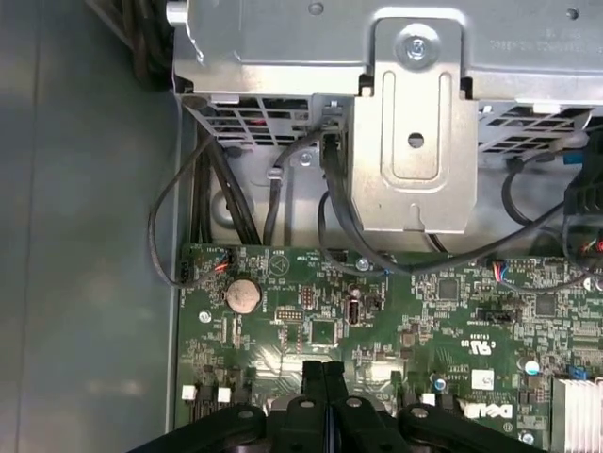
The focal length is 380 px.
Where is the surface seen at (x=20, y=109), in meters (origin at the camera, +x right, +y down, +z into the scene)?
(-0.072, -0.032, 0.096)

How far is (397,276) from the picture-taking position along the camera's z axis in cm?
22.4

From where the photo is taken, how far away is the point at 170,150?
211mm

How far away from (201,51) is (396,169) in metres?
0.091

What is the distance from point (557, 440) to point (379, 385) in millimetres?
106

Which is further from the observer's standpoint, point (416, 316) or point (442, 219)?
point (416, 316)

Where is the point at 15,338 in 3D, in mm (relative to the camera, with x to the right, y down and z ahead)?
(-75, 28, 97)

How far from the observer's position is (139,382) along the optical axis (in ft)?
0.605

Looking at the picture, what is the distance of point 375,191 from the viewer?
144 millimetres

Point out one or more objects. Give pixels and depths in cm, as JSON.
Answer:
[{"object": "drive cage", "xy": [415, 142], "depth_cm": 14.6}, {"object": "green board", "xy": [424, 302], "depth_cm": 22.4}]

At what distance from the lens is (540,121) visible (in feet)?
0.554

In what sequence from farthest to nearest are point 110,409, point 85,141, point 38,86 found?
point 110,409 → point 85,141 → point 38,86

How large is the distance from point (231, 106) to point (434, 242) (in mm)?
143

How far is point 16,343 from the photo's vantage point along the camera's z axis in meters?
0.097

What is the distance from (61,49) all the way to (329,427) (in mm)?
140

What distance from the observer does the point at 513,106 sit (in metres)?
0.152

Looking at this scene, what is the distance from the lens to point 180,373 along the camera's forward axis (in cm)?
22.7

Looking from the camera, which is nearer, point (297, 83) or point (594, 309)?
point (297, 83)
